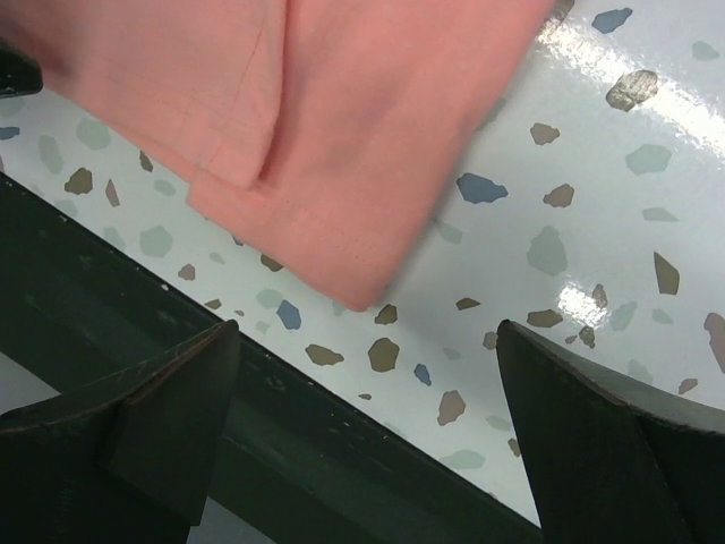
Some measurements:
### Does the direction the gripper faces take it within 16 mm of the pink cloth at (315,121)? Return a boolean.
false

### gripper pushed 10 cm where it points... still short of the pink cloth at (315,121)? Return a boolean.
false

